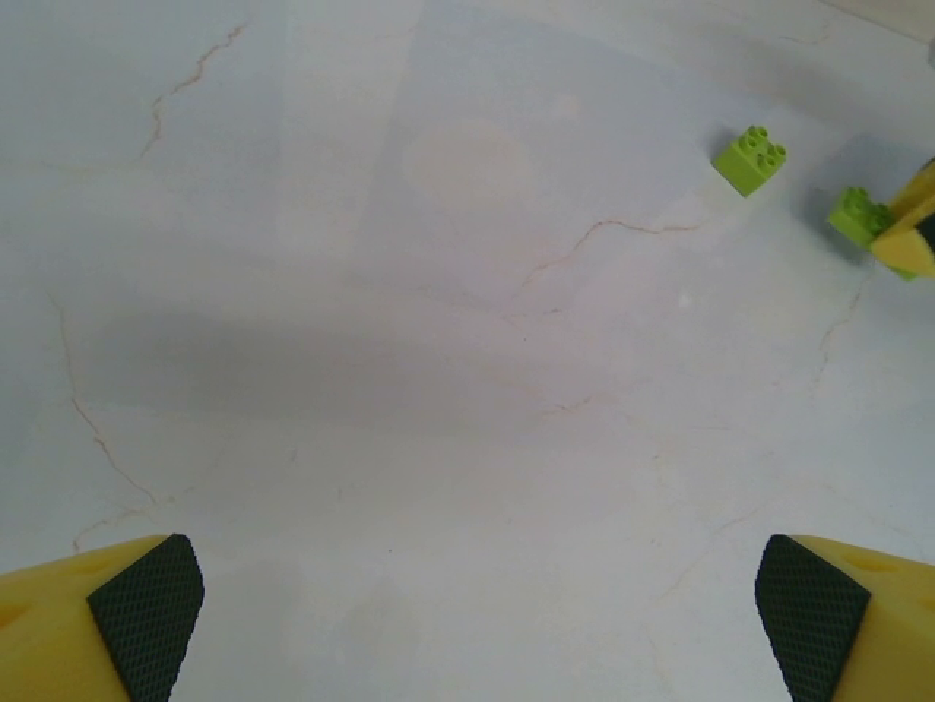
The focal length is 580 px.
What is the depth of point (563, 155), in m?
0.323
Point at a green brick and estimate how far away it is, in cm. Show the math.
Pixel: (751, 160)
Opposite edges: (729, 182), (768, 142)
Size in the image = sqrt((768 - 729)**2 + (182 - 142)**2) = 56 px
Physical size ~ 3.4 cm
Distance = focal length * physical size / size in the image = 580 * 3.4 / 56 = 35.2 cm
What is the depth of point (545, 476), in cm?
24.8
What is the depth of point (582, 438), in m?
0.261
